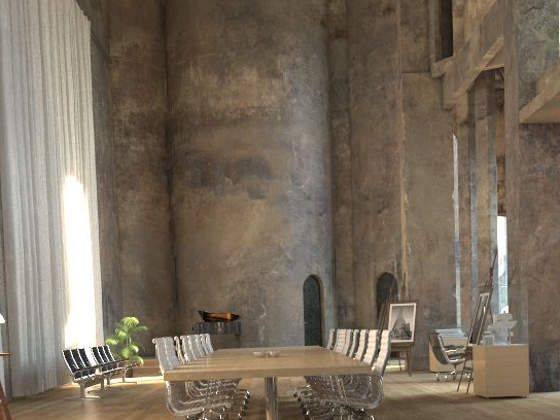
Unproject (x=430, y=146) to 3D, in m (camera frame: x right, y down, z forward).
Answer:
(3.30, -1.34, 20.47)

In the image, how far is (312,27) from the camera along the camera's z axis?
1117 inches

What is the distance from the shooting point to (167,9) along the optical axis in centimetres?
2896

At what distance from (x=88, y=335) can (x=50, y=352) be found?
11.3ft

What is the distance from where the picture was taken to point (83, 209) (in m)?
21.0

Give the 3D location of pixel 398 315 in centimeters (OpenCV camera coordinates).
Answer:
(244, 213, 1848)

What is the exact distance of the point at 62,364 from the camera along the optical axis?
17597 mm

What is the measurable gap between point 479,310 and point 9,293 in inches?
1234

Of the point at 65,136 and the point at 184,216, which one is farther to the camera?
the point at 184,216

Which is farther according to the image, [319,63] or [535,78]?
[319,63]

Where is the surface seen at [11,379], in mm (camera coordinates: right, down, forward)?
(-4455, 2767, 14793)

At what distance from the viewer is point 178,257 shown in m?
28.0

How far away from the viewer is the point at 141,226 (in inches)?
1075

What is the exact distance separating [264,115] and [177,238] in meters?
4.50

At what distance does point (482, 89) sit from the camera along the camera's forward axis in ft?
64.9

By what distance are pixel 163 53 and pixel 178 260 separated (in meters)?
6.31

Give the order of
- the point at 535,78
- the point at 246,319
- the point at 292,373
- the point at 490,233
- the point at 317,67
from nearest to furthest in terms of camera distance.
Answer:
1. the point at 292,373
2. the point at 535,78
3. the point at 490,233
4. the point at 246,319
5. the point at 317,67

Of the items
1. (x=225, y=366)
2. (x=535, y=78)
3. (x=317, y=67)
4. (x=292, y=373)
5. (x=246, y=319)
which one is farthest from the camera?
(x=317, y=67)

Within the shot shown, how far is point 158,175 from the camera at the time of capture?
2809cm

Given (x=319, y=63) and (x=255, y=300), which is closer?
(x=255, y=300)

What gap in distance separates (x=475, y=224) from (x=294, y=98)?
8228 mm

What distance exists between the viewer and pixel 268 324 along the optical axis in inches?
1038

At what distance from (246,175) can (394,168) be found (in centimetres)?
437
